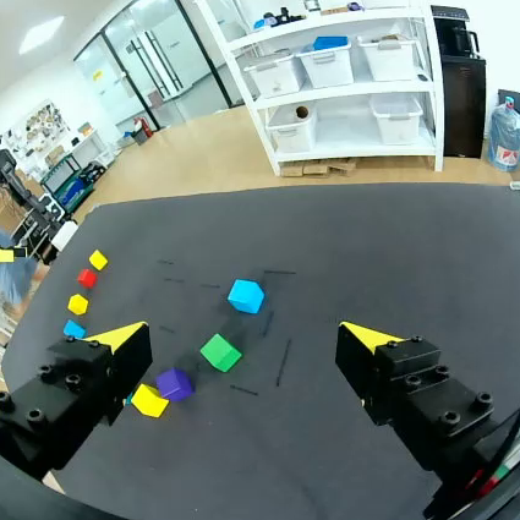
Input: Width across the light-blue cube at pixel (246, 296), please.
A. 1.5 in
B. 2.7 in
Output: A.
